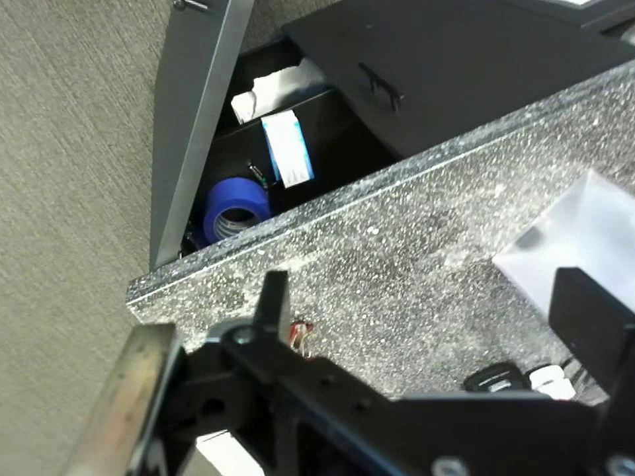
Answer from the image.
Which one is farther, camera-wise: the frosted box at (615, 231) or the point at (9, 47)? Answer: point at (9, 47)
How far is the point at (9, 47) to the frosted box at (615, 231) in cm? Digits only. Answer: 121.2
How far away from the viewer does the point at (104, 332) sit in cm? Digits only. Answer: 157.6
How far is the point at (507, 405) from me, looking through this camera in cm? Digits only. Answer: 9.7
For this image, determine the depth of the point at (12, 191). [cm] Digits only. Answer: 125.5
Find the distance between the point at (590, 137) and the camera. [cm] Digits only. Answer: 51.2
